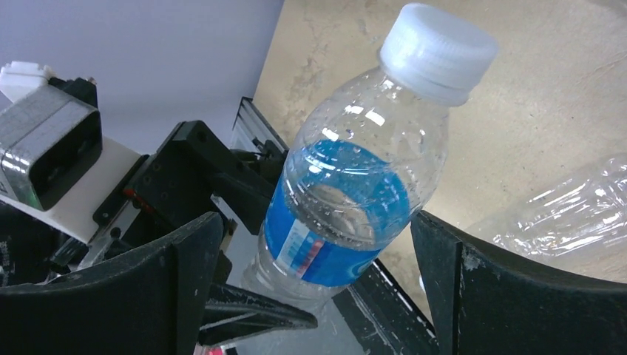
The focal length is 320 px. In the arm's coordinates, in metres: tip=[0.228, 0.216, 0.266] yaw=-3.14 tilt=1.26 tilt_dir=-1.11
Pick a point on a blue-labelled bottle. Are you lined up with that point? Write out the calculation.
Blue-labelled bottle: at (362, 169)
Where the gripper would land if it went straight down: (535, 218)
Offset right in the picture ~ 0.031 m (measured in the arm's xy plane; from this camera angle, the point appears left of the landing spot)
Offset up in the picture ~ 0.017 m
Picture right, in the arm's axes = (cos(yaw), sin(yaw)) = (cos(-3.14), sin(-3.14)) = (-1.000, -0.002)
Picture up, in the arm's axes = (-sin(yaw), cos(yaw)) = (0.002, -1.000)
Move = offset right * picture right + offset up * picture up = 0.031 * (-1.000, -0.002) + 0.017 * (0.002, -1.000) = (-0.031, -0.017) m
Goal = tip + move = (0.228, 0.216) + (-0.031, -0.017) = (0.197, 0.199) m
Distance to move = sqrt((-0.031)**2 + (-0.017)**2) = 0.035 m
Lined up (within 0.02 m)? 0.035 >= 0.02, so no
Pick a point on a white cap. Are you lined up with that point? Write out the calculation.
White cap: at (438, 51)
Where the gripper would land if it went straight down: (535, 218)
Offset right in the picture ~ 0.066 m (measured in the arm's xy plane; from this camera angle, the point appears left of the landing spot)
Offset up in the picture ~ 0.053 m
Picture right, in the arm's axes = (cos(yaw), sin(yaw)) = (cos(-3.14), sin(-3.14)) = (-1.000, -0.002)
Picture up, in the arm's axes = (-sin(yaw), cos(yaw)) = (0.002, -1.000)
Move = offset right * picture right + offset up * picture up = 0.066 * (-1.000, -0.002) + 0.053 * (0.002, -1.000) = (-0.066, -0.053) m
Goal = tip + move = (0.228, 0.216) + (-0.066, -0.053) = (0.162, 0.163) m
Distance to move = sqrt((-0.066)**2 + (-0.053)**2) = 0.085 m
Lined up (within 0.02 m)? 0.085 >= 0.02, so no
